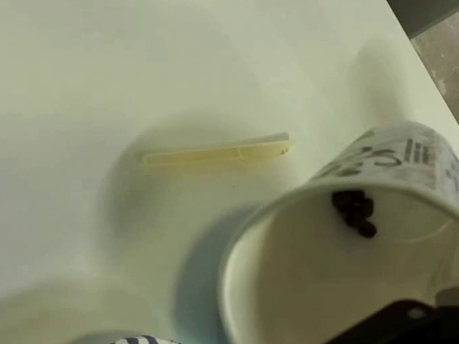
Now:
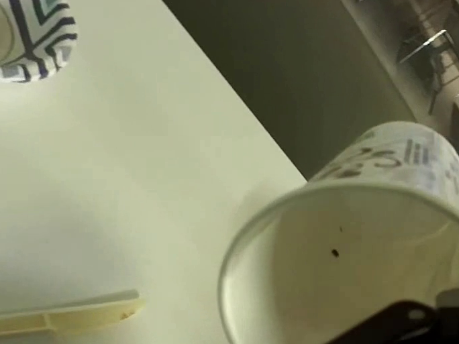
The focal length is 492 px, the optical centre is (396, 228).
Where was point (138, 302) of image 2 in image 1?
[290, 142]
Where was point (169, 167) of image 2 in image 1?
[305, 26]
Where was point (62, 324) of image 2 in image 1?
[248, 156]
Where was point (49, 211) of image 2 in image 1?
[232, 67]
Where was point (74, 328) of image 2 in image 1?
[255, 159]
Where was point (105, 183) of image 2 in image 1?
[263, 42]
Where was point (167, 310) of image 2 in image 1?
[308, 150]
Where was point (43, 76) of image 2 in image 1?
out of view
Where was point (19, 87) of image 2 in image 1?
out of view
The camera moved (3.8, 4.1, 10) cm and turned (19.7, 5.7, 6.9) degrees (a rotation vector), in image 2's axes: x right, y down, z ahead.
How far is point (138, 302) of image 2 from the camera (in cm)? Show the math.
Same point in image 1: (290, 142)
Lens distortion: small
Without the rotation = (290, 142) rotated by (-19.7, -5.7, -6.9) degrees = (237, 330)
Shift in x = 237 - 138 = 99 px
Pixels from centre = 237 - 396 = -159 px
Depth = (focal length · move right - pixels from centre · move ahead) / shift = (492 · 3.8 - (-159) · 10) / 99 = (1869.6 - (-1590)) / 99 = 3459.6 / 99 = 34.9 cm
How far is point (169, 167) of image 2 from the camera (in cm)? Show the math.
Same point in image 1: (305, 26)
Lens distortion: small
Without the rotation = (305, 26) rotated by (-19.7, -5.7, -6.9) degrees = (249, 217)
Shift in x = 249 - 169 = 80 px
Pixels from centre = 249 - 396 = -147 px
Depth = (focal length · move right - pixels from centre · move ahead) / shift = (492 · 3.8 - (-147) · 10) / 80 = (1869.6 - (-1470)) / 80 = 3339.6 / 80 = 41.7 cm
